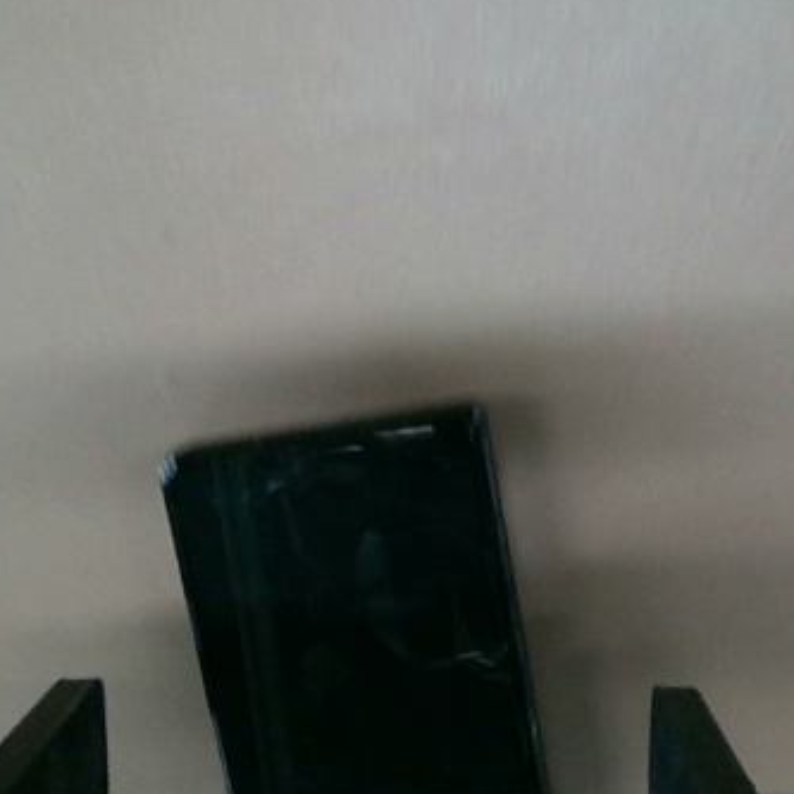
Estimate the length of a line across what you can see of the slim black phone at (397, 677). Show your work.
Physical span: about 6.9 cm
Edges: (211, 710), (526, 656)
Span in the image = sqrt((526 - 211)^2 + (710 - 656)^2) = 320 px
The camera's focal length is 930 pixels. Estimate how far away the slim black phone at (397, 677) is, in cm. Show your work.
Distance from the camera = focal length * physical span / span in the image = 930 * 6.9 / 320 = 20.1 cm
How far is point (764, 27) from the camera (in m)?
0.186
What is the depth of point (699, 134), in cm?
19.0
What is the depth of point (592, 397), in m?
0.199
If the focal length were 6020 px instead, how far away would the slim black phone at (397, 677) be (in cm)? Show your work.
Distance from the camera = focal length * physical span / span in the image = 6020 * 6.9 / 320 = 129.8 cm
